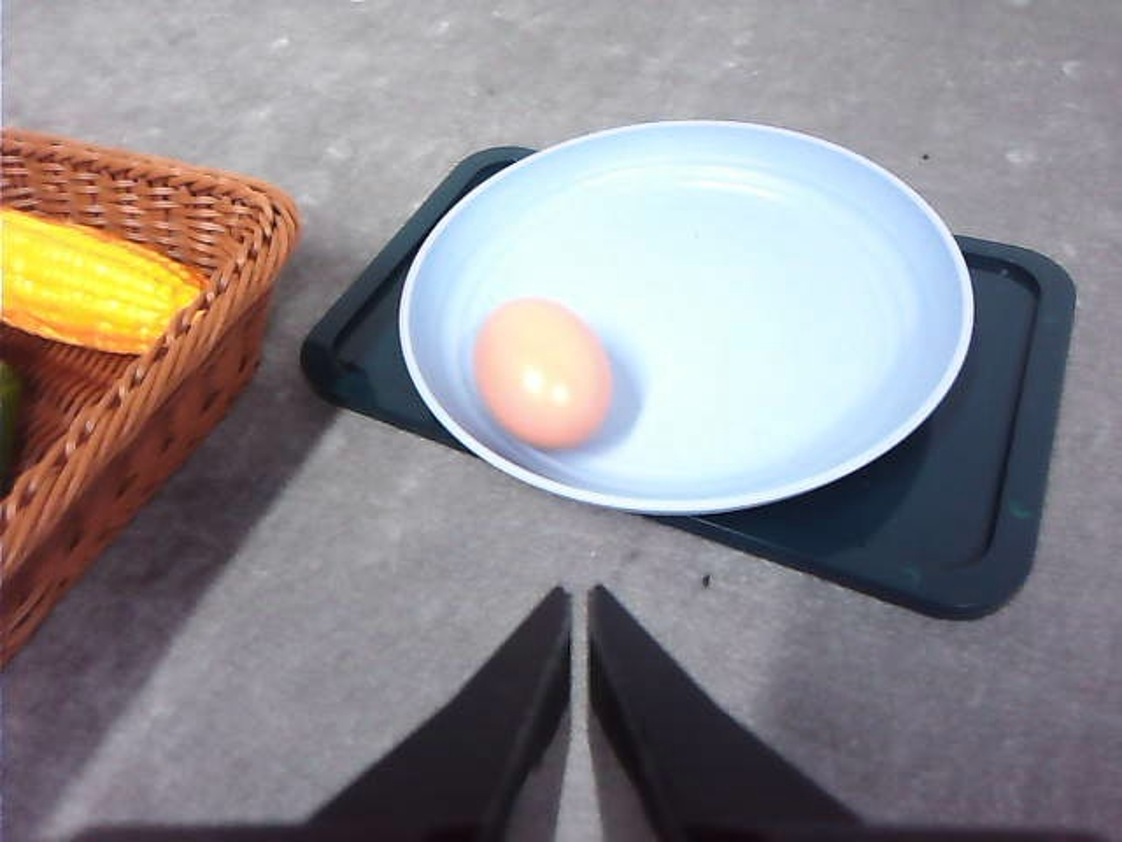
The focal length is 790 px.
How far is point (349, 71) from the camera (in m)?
0.458
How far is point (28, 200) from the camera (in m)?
0.333
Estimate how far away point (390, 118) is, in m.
0.425
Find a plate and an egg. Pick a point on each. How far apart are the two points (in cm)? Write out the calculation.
Plate: at (774, 293), depth ~ 30.5 cm
Egg: at (544, 369), depth ~ 24.9 cm
Gap in the image plane ~ 9.2 cm
Depth gap = 30.5 - 24.9 = 5.6 cm
Straight-line distance = sqrt(gap in the image plane**2 + depth gap**2) = sqrt(9.2**2 + 5.6**2) = 10.8 cm
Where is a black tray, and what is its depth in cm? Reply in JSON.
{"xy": [930, 530], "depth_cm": 24.4}
